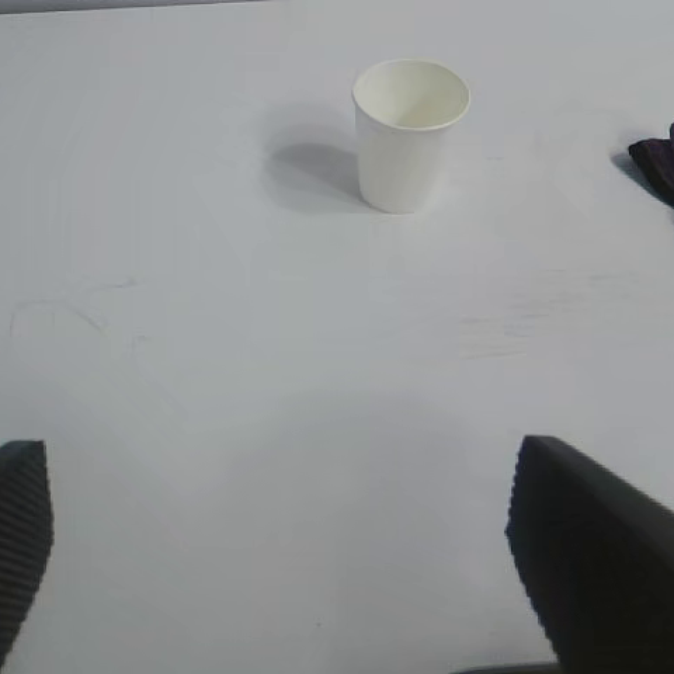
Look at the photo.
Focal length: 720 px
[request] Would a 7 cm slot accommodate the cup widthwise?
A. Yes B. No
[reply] A
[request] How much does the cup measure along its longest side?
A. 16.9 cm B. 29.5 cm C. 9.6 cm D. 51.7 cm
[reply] C
